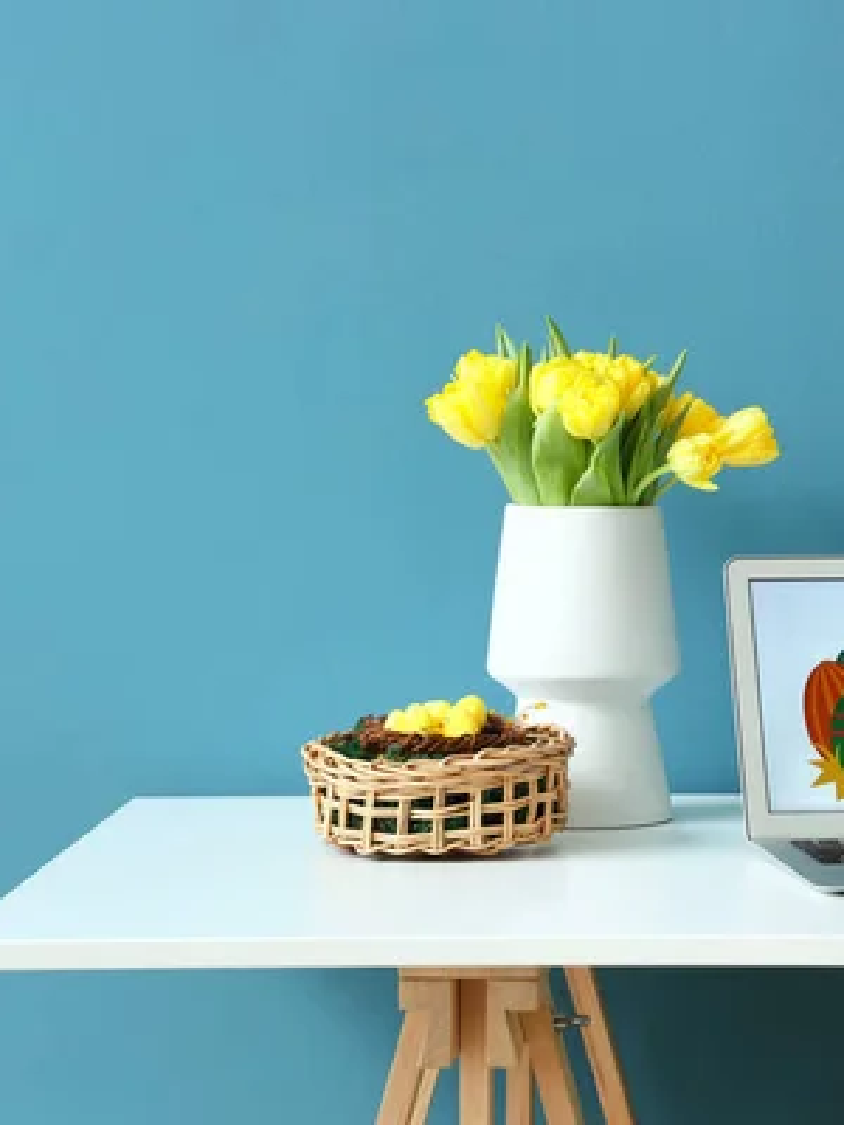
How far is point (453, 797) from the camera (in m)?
1.440
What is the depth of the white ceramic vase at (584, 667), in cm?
158.8
